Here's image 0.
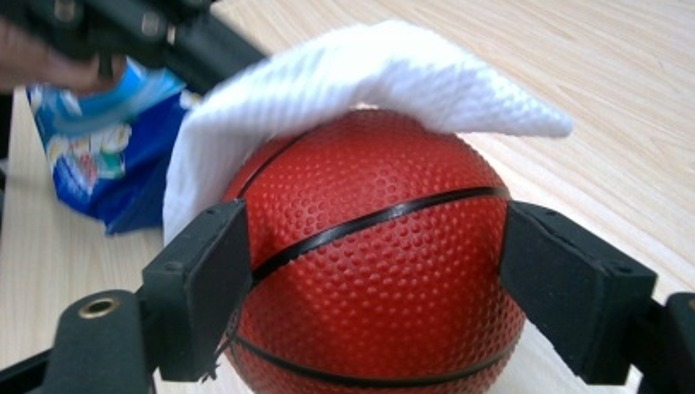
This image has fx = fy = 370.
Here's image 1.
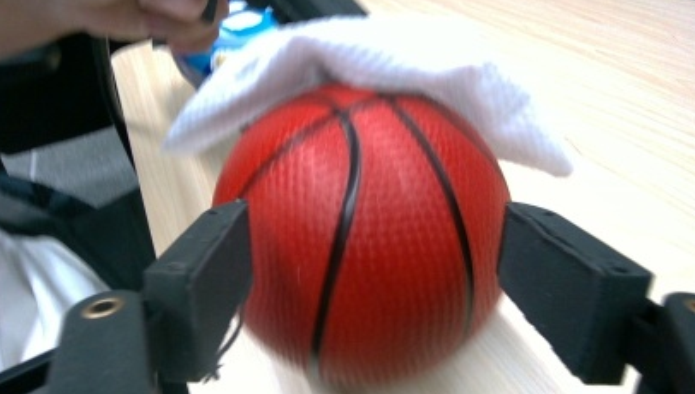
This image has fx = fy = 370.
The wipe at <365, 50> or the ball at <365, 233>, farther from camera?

The wipe

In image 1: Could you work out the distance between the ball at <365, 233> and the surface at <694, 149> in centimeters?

29.2 cm

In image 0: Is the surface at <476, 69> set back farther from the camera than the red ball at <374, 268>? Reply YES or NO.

YES

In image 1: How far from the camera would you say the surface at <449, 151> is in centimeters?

12.7 cm

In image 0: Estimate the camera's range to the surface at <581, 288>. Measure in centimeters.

6.5 cm

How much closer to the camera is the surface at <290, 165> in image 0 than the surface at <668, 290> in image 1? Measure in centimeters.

10.1 cm

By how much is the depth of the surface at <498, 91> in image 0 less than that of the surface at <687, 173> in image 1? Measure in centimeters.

14.1 cm

